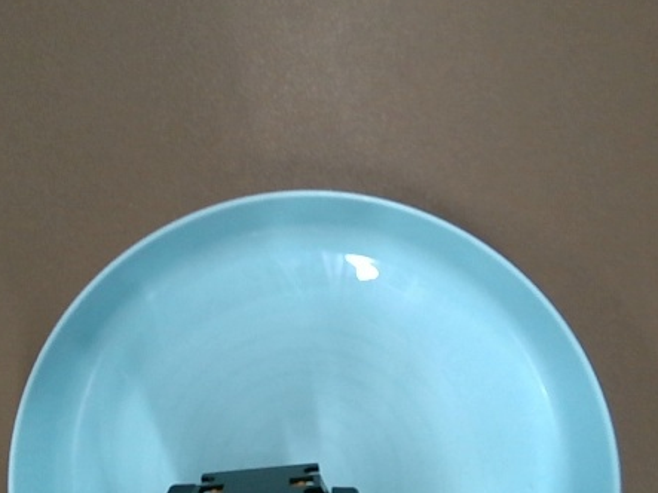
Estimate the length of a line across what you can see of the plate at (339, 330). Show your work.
True span ≈ 17.6 cm
Edges: (31, 372), (610, 422)
Span in pixels = √((610 - 31)² + (422 - 372)²) = 581 px
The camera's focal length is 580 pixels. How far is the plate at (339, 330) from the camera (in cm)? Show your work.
Distance from the camera = focal length × true span / span in pixels = 580 × 17.6 / 581 = 17.6 cm
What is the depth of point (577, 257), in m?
0.187
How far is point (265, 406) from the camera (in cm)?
19.0
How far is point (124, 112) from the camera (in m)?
0.190
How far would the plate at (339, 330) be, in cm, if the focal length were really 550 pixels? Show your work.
Distance from the camera = focal length × true span / span in pixels = 550 × 17.6 / 581 = 16.7 cm
